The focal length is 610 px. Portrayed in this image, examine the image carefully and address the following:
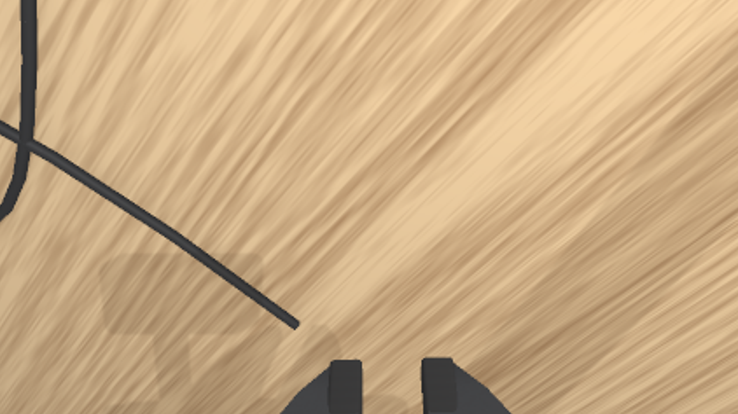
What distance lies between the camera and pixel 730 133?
23.1cm

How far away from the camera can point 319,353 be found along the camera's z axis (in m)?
0.305

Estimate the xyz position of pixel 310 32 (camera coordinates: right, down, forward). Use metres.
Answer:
(-0.020, -0.060, 0.208)

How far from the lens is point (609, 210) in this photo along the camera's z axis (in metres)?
0.253

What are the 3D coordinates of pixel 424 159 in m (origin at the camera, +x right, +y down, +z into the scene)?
(0.022, -0.019, 0.238)

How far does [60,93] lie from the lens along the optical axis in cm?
22.2

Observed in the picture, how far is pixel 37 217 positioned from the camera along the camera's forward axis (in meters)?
0.255

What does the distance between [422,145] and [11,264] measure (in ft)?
0.615

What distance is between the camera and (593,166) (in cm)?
24.0

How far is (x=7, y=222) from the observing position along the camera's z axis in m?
0.257

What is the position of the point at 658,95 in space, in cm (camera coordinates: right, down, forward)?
(10.7, -4.1, 22.1)

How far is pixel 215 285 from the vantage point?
278 mm

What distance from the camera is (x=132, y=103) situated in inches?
8.83
